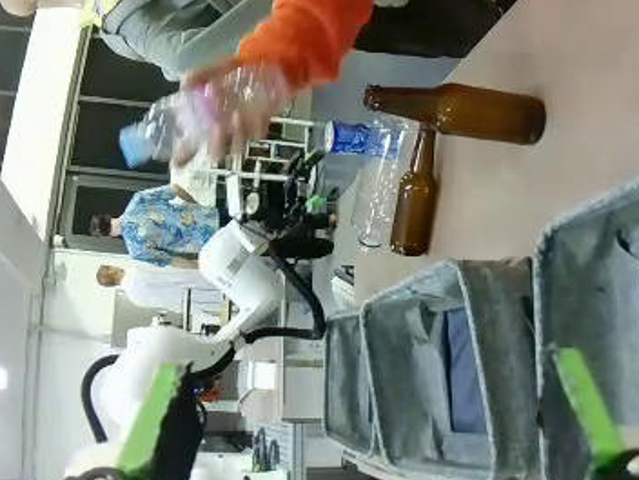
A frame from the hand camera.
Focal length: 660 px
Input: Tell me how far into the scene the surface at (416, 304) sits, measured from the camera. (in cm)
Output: 81.8 cm
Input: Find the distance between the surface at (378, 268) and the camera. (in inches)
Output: 46.0 in
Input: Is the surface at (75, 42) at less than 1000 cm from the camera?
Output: yes
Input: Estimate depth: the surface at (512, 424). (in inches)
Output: 22.0 in
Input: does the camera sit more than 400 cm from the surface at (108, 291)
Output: yes
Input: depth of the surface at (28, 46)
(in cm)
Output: 564.9 cm
